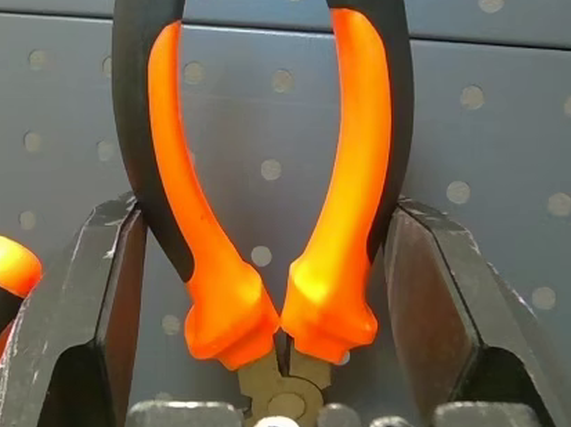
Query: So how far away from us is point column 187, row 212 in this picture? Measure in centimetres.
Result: ~11.9 cm
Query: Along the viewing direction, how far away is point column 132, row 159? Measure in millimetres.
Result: ~114 mm
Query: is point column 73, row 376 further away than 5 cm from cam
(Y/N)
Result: Y
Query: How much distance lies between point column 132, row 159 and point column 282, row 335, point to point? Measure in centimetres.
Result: ~5.9 cm
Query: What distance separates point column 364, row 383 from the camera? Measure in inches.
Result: ~6.3 in
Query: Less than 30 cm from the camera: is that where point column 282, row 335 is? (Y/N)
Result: Y
